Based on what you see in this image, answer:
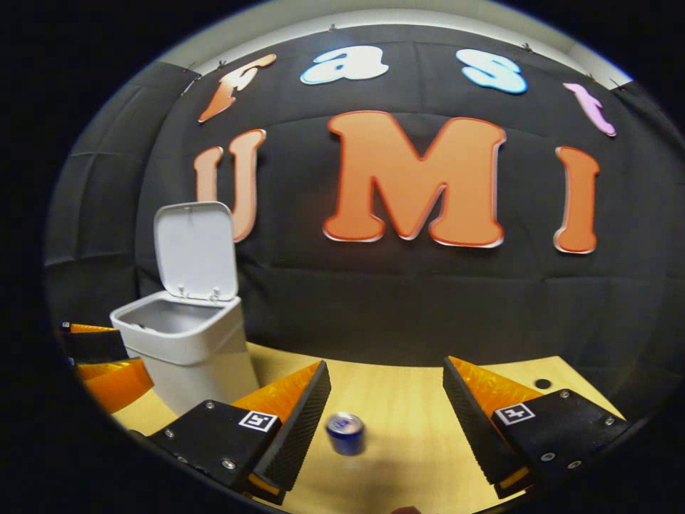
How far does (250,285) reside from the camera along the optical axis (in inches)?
23.14

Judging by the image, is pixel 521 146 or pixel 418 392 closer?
pixel 521 146

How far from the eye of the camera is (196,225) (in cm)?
39.5

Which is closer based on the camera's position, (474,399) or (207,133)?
(474,399)

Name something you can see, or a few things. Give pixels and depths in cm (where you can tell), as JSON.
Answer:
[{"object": "bin", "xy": [180, 343]}, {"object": "counter", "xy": [412, 421], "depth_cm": 37.1}]

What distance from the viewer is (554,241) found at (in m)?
0.371

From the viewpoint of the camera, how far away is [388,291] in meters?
0.503

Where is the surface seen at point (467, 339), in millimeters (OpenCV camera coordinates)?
(307, 238, 482)

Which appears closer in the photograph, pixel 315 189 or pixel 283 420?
pixel 283 420

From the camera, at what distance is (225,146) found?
0.516 meters

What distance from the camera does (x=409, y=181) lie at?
43.4 centimetres

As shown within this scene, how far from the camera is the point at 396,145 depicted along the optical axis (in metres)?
0.424

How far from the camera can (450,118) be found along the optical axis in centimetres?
38.2

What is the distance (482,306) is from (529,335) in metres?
0.202

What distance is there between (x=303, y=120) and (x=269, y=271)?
1.411 feet

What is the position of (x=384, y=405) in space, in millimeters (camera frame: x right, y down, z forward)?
(85, 399, 431)

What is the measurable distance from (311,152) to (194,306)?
458 millimetres

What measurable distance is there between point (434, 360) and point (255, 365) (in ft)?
1.684
